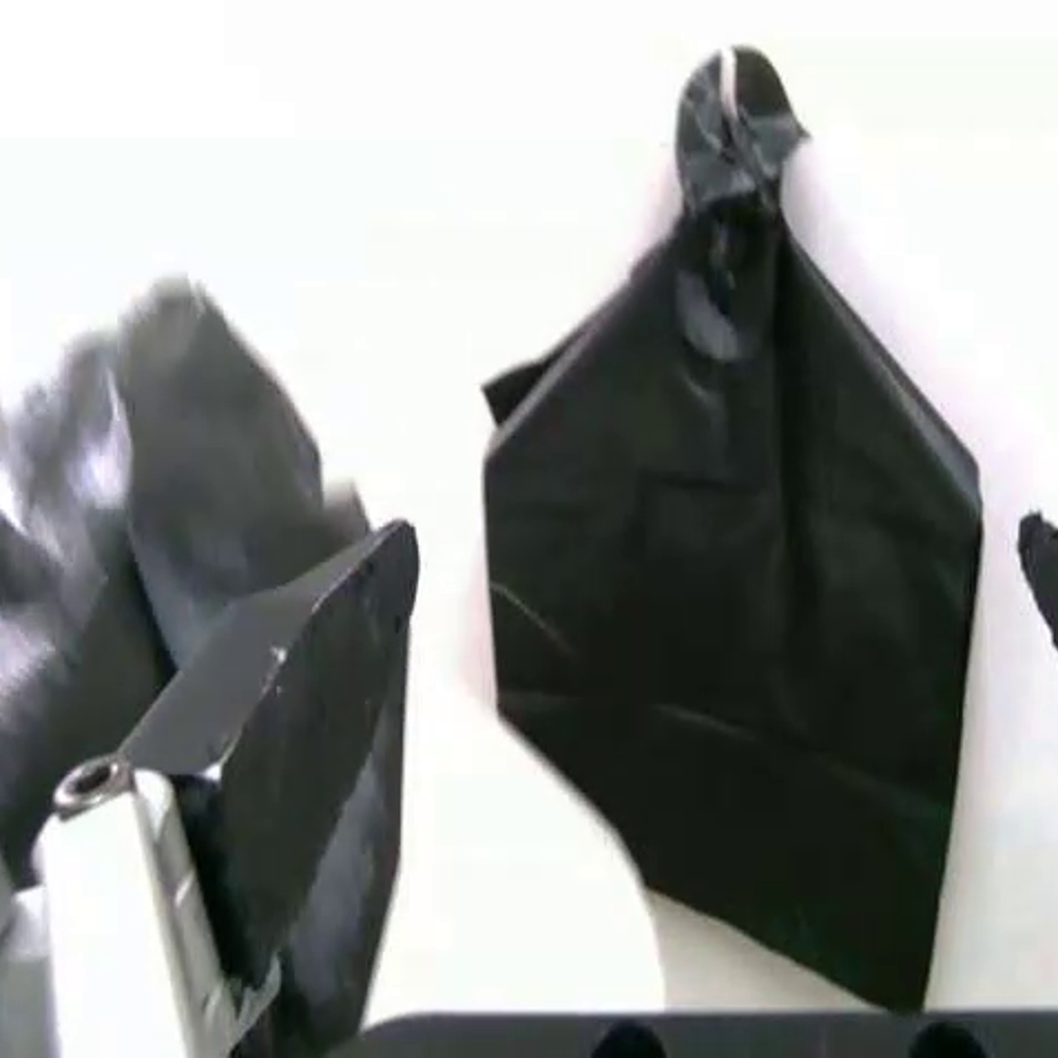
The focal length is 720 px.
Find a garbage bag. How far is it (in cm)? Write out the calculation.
Pixel: (733, 510)
Edge pixels: (488, 529), (979, 529)
Span in pixels = 979 - 488 = 491 px
Physical span ≈ 30.1 cm
Distance = focal length * physical span / span in pixels = 720 * 30.1 / 491 = 44.1 cm
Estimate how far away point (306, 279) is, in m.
0.53
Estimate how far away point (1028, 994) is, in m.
0.44
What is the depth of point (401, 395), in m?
0.52
